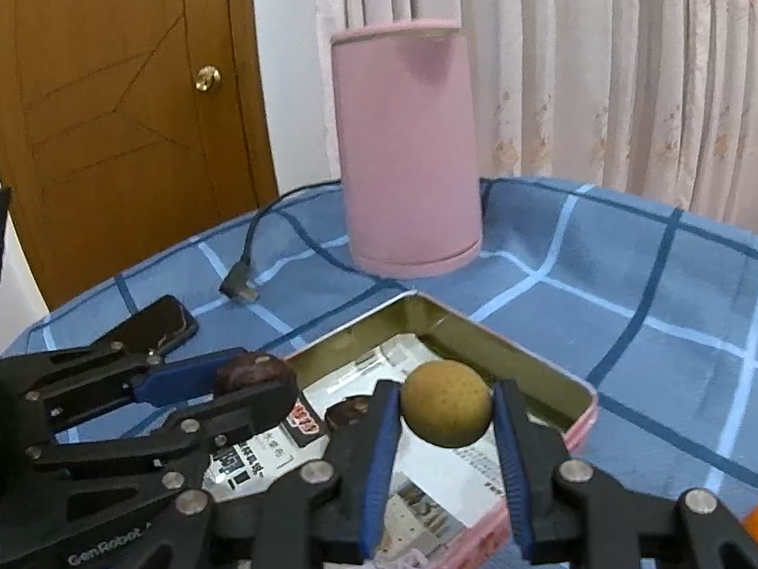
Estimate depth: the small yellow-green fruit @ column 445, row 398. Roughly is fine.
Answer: Around 108 mm.
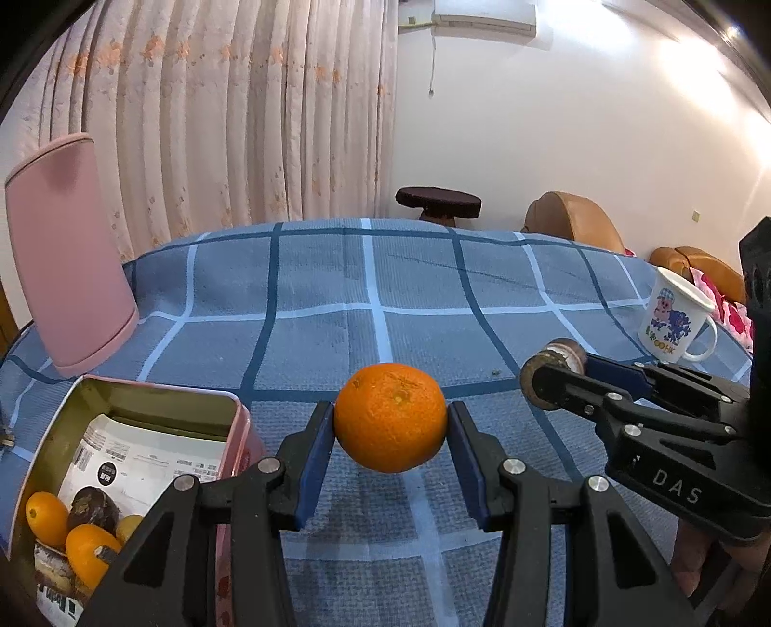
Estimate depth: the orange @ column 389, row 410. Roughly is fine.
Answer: Around 103 mm.
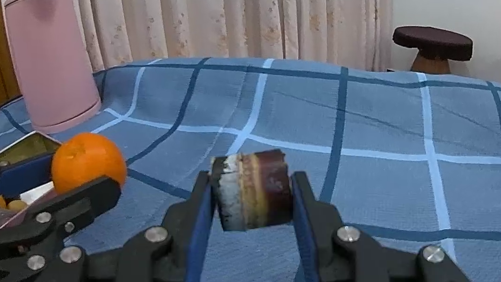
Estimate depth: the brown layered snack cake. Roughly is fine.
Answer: Around 109 mm.
